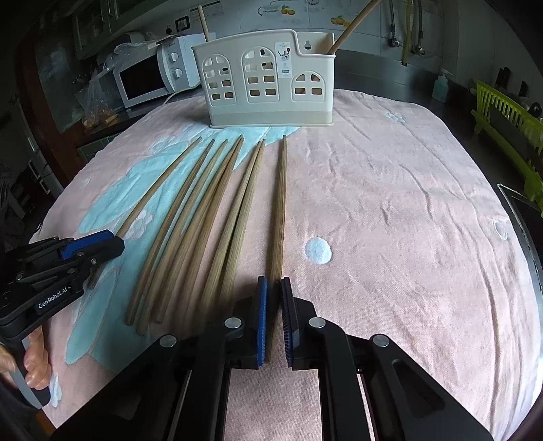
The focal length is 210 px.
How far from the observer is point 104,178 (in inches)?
10.09

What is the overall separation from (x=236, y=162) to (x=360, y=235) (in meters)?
0.15

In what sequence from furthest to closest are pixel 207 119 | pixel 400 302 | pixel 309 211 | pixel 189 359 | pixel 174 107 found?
pixel 174 107, pixel 207 119, pixel 309 211, pixel 400 302, pixel 189 359

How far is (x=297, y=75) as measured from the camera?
8.41 inches

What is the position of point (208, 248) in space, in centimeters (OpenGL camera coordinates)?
(-4.8, -1.3, -15.5)

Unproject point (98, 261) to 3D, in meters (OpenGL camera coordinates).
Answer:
(-0.146, -0.026, -0.131)

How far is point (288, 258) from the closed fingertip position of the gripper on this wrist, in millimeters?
25

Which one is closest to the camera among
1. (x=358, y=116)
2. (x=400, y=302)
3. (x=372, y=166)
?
(x=400, y=302)

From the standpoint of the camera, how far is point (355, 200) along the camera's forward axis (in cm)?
16.9

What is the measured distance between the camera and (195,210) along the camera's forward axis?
7.05 inches

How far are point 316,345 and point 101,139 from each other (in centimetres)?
113.2

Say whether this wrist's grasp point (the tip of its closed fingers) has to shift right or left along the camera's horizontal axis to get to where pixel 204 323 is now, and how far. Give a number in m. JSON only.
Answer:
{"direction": "left", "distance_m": 0.042}

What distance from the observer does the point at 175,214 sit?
0.18 meters

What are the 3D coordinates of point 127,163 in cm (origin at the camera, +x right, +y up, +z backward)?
(-23.6, 11.1, -27.1)

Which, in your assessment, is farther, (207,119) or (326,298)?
(207,119)

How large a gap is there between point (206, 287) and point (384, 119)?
36.9 centimetres

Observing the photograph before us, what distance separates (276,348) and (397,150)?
0.26 metres

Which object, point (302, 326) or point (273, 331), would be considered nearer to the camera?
point (302, 326)

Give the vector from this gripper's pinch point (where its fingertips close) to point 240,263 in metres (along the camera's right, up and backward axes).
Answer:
(-0.022, 0.014, -0.015)

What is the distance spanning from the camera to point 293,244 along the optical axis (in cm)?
14.9

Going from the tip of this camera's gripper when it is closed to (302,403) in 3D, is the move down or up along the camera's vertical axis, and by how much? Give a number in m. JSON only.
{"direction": "down", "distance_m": 0.057}

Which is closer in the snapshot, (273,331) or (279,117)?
(273,331)

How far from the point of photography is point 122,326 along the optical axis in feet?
0.38

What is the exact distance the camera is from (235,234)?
6.14 inches

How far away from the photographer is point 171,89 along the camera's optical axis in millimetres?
633

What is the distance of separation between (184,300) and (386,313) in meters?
0.13

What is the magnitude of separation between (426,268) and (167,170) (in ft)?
0.94
